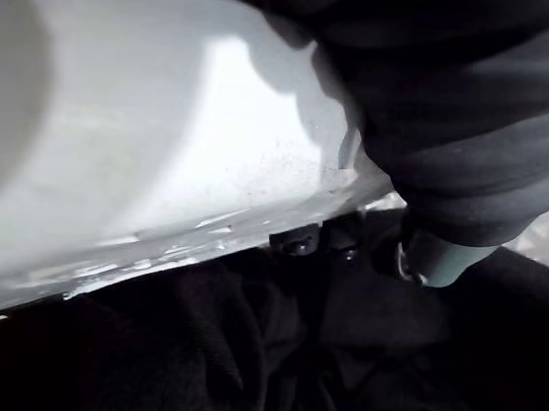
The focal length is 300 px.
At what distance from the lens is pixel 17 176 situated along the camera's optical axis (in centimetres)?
4.5

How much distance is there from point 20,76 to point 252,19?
0.037 m

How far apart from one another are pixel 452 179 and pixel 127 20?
0.064 m

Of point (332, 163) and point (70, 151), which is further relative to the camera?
point (332, 163)

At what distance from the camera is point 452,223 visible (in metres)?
0.068

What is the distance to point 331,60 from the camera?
0.061 metres

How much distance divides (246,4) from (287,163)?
30mm

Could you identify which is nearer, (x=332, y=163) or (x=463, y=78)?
(x=463, y=78)

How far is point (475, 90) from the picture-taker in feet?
0.160

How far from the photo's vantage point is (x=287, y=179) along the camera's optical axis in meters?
0.065

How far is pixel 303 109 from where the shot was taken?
0.062m

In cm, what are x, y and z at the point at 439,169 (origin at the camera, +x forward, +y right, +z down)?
(5.9, 3.4, -0.7)

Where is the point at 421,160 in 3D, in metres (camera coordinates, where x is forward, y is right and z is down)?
(0.060, 0.030, -0.009)

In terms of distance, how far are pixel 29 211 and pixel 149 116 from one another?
0.025 meters

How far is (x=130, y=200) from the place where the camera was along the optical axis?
2.25 inches

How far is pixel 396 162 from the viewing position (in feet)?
0.207

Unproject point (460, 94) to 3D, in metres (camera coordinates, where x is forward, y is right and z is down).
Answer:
(0.050, 0.032, -0.019)

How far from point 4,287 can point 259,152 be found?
6.0 centimetres

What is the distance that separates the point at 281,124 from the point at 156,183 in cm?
2.7

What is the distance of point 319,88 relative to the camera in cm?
6.2
